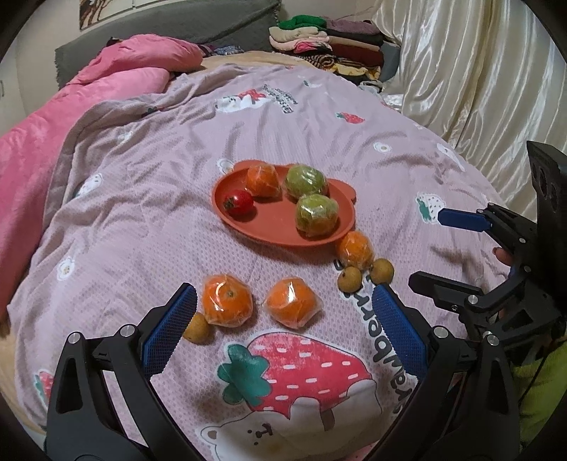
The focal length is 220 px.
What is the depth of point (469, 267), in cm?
20.4
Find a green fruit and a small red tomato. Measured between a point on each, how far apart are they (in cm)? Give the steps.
Green fruit: at (304, 179), depth ≈ 24.2 cm
Small red tomato: at (239, 202), depth ≈ 22.4 cm
Offset across the image ≈ 7.5 cm
Depth offset = 24.2 - 22.4 = 1.8 cm
Straight-line distance = √(offset across the image² + depth offset²) = √(7.5² + 1.8²) = 7.7 cm
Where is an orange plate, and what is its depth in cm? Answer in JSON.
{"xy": [272, 221], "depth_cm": 23.9}
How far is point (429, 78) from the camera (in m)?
0.954
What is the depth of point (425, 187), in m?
0.297
